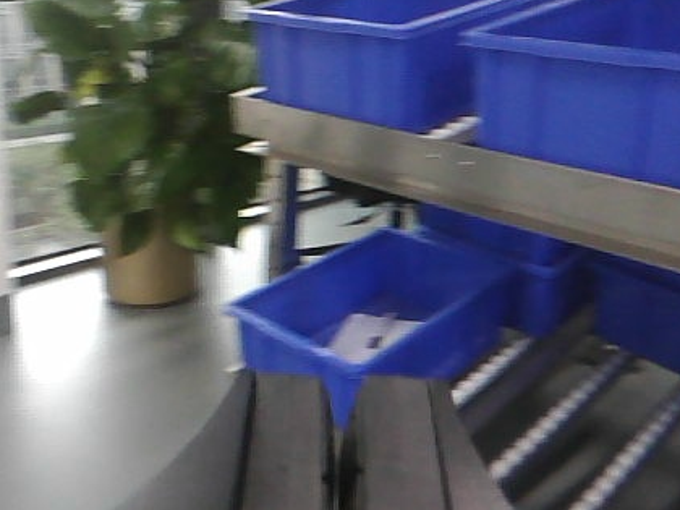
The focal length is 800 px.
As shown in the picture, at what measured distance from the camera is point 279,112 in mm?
1345

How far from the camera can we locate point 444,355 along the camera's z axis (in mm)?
1502

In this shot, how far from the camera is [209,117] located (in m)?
2.140

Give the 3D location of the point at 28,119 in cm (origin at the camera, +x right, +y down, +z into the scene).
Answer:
(-86.3, -37.8, 218.4)

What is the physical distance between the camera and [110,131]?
197.8 cm

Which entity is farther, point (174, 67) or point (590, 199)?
point (174, 67)

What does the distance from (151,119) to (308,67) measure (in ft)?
2.841

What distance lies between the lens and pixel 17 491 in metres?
1.545

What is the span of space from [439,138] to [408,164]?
0.070 metres

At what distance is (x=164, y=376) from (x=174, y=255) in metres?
0.465

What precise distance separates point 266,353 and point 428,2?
77.3cm

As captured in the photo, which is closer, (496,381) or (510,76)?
(510,76)

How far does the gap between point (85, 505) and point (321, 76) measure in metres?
0.938

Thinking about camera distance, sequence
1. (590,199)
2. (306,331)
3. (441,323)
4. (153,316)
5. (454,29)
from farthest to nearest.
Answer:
(153,316)
(306,331)
(441,323)
(454,29)
(590,199)

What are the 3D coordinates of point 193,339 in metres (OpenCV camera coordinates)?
(-0.403, 0.234, 2.189)

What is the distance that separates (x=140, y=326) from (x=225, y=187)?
1.536ft

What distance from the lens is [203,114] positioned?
213.2 cm

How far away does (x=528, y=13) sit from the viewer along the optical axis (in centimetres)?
115.5

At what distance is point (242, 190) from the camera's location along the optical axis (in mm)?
2224

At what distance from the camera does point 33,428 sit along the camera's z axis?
1749mm

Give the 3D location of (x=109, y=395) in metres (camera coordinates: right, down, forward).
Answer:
(-0.552, 0.339, 1.895)

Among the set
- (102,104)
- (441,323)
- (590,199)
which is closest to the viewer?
(590,199)

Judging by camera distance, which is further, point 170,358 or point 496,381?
point 170,358
